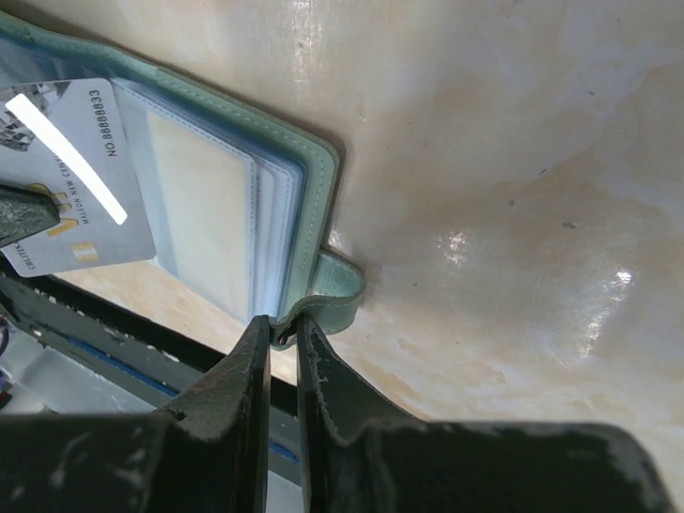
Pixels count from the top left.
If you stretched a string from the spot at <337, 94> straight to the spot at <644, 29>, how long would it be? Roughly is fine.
About 6 centimetres
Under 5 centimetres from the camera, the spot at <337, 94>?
No
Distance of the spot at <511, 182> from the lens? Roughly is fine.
About 11 centimetres
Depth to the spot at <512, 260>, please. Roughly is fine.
About 12 centimetres
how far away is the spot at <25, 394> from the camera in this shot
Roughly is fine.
About 88 centimetres
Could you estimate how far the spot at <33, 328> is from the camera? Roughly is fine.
About 41 centimetres
